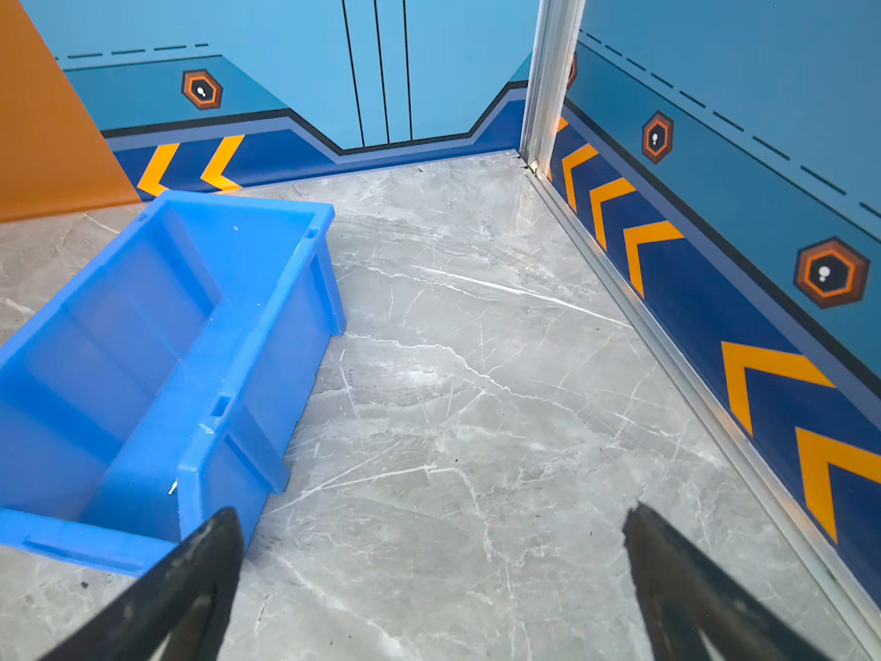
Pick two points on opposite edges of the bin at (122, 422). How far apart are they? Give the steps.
Physical size ~ 18.6 cm
Edges: (66, 285), (267, 496)
Size in the image = sqrt((267 - 66)**2 + (496 - 285)**2) = 291 px
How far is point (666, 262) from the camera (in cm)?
41.8
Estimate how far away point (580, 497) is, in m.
0.279
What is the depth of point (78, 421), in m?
0.264
